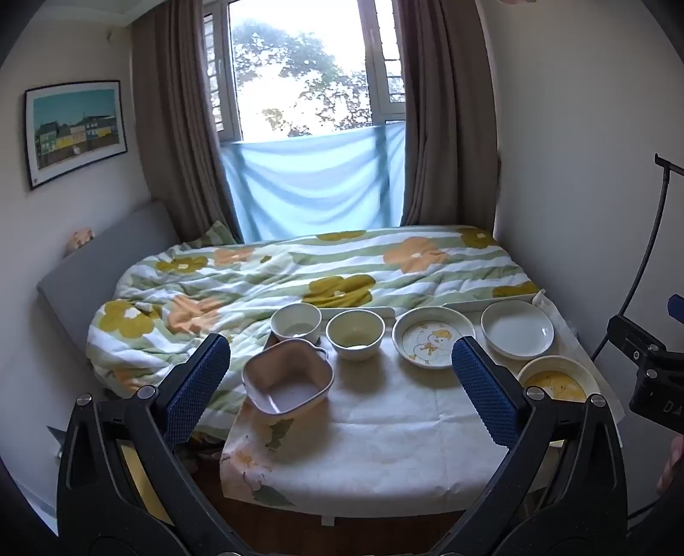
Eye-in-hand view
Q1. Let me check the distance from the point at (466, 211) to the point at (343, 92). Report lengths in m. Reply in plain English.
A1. The distance of the point at (466, 211) from the point at (343, 92) is about 1.030 m.

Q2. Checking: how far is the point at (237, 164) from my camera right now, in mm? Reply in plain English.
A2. The point at (237, 164) is at a depth of 1498 mm.

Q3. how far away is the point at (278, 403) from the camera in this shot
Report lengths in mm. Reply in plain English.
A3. The estimated depth of the point at (278, 403) from the camera is 402 mm.

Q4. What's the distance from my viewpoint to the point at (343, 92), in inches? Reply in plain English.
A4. From the viewpoint of this photo, the point at (343, 92) is 52.6 in away.

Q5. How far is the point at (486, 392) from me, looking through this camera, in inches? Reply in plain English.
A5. The point at (486, 392) sits 3.0 in from the camera.

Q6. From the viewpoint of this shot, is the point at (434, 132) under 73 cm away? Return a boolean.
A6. false

